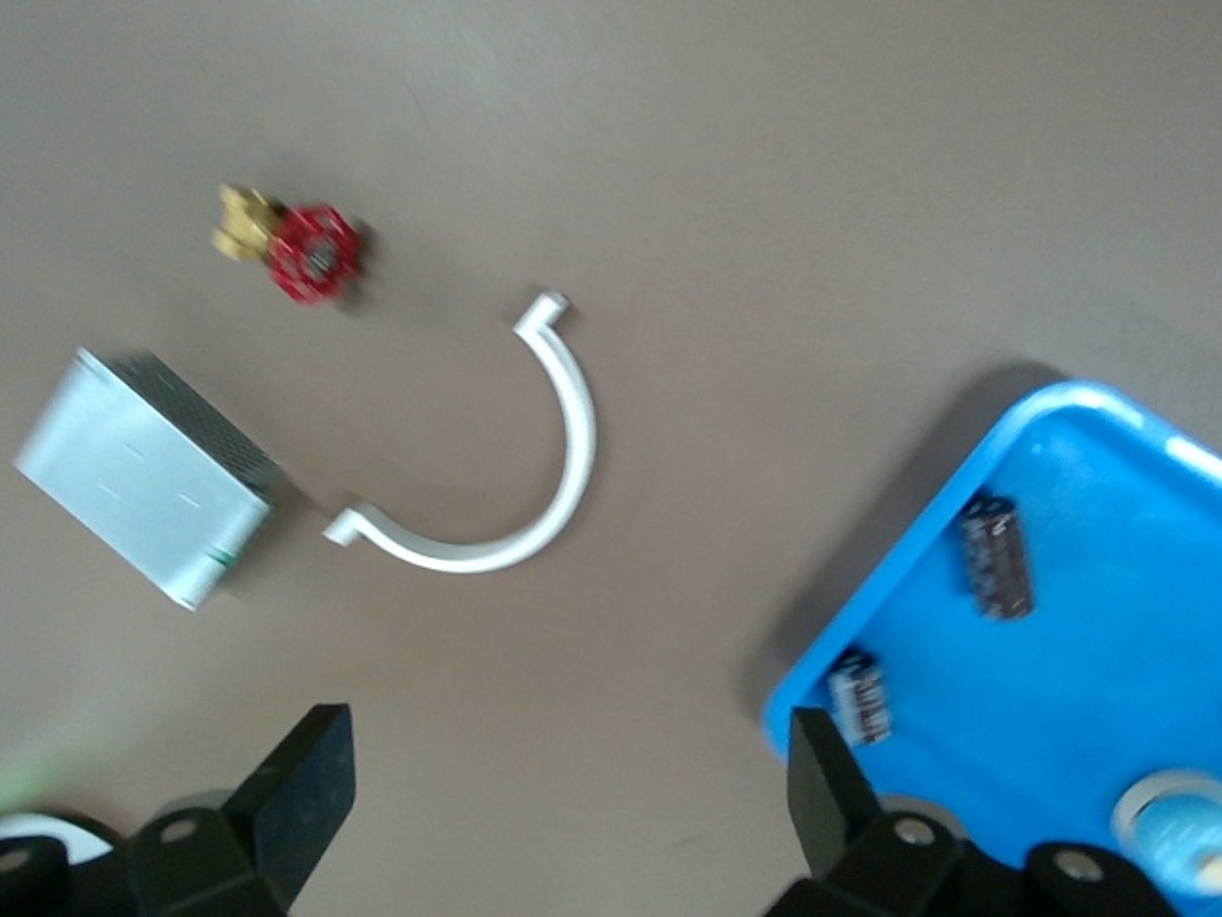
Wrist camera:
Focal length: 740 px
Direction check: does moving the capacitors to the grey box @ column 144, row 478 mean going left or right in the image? left
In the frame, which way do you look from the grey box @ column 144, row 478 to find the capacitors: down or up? down
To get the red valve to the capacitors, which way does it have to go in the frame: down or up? down
